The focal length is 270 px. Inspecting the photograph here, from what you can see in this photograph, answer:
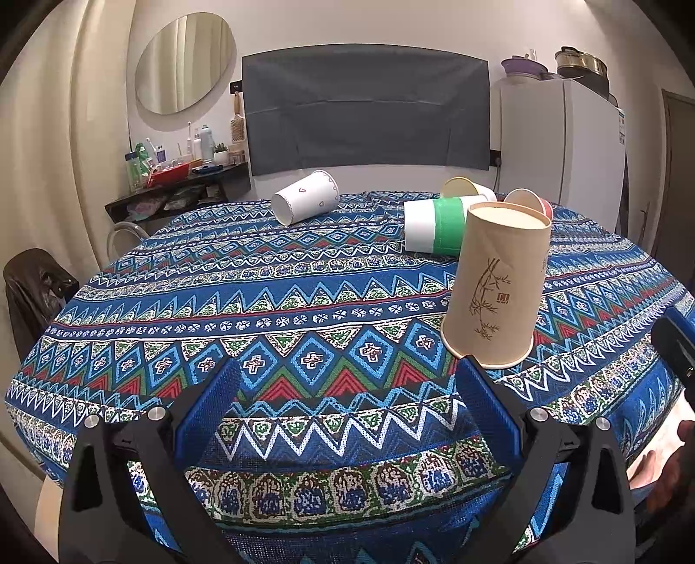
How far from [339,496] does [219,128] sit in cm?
134.8

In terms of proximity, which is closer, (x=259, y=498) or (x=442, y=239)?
(x=259, y=498)

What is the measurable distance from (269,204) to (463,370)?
50.6cm

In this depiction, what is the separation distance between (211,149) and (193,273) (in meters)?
1.068

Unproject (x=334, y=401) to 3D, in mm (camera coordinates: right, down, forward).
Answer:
(-6, 63, 134)

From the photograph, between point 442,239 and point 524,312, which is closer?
point 524,312

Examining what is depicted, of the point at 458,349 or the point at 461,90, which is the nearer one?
the point at 458,349

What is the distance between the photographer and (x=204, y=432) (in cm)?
7.1

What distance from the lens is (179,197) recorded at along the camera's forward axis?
2.959ft

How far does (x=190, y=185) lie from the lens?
89.4 cm

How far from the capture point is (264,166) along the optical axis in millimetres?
1110

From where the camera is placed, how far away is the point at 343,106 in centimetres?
98.7

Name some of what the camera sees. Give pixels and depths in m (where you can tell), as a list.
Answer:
- fridge (564,142)
- patterned tablecloth (304,313): 0.205 m
- tan paper cup (494,287): 0.124 m
- dark chair (37,290)
- covered screen (364,108): 0.994 m

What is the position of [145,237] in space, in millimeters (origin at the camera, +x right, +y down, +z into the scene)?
(-748, -168, 781)

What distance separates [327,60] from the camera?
870 mm

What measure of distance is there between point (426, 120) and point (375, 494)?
4.285ft

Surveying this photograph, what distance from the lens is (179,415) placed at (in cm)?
6.4

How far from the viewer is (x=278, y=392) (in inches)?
5.43
